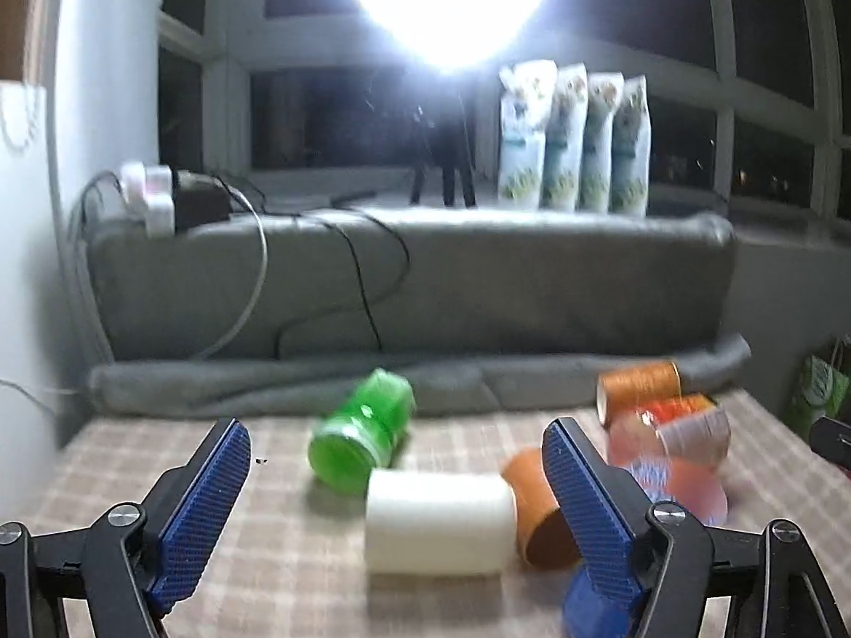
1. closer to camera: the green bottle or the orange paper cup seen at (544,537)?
The orange paper cup.
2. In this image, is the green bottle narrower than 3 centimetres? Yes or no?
No.
